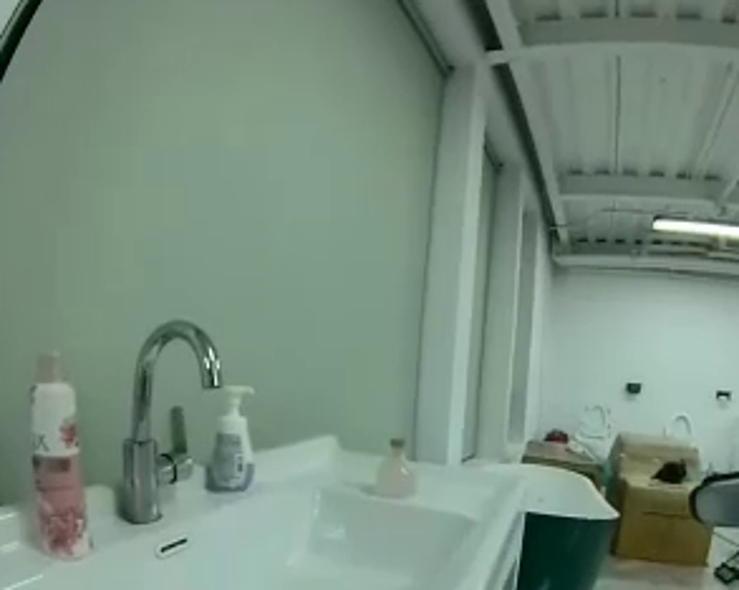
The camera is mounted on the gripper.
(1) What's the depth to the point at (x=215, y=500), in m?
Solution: 0.534 metres
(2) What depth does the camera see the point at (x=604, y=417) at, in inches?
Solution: 139.9 inches
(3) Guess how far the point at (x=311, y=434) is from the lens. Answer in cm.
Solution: 105.3 centimetres
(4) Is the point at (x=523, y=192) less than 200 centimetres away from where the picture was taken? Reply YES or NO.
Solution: NO
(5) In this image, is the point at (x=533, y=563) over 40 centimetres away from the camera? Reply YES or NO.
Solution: YES
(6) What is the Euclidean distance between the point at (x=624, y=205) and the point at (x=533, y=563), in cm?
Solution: 366.6 centimetres
